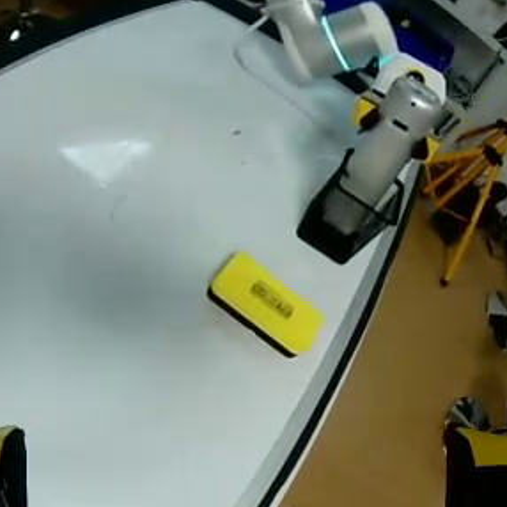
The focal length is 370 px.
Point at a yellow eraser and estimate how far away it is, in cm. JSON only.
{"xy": [245, 288], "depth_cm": 34.9}
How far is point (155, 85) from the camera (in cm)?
47.5
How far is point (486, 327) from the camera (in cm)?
168.5
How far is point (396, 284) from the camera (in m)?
1.576
